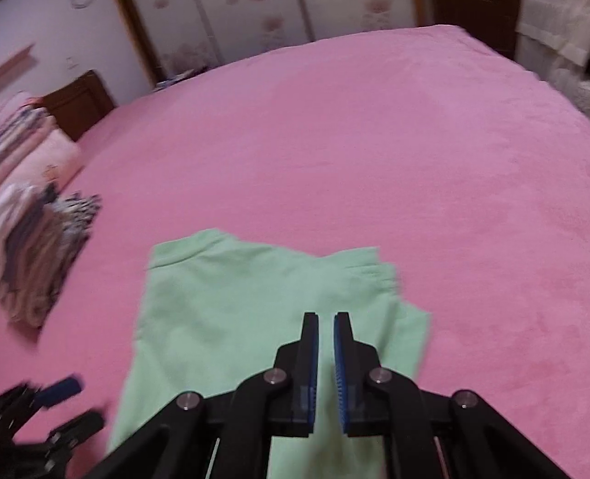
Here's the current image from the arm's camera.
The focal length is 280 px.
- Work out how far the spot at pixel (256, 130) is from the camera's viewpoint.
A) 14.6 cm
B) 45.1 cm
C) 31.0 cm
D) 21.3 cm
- B
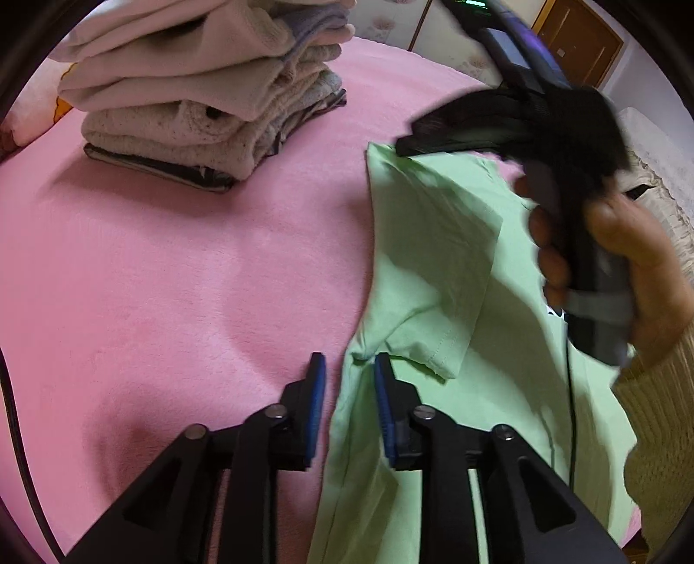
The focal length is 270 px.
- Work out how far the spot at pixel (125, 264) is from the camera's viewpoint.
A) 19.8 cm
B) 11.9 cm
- B
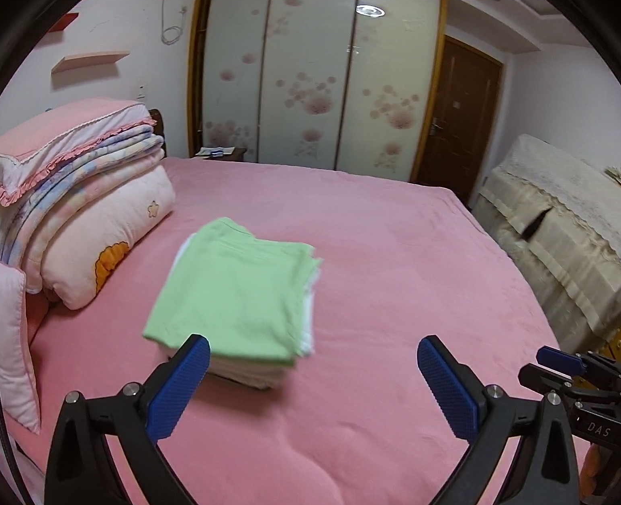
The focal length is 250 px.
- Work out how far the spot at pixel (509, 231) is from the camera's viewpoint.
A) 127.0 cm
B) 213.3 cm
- A
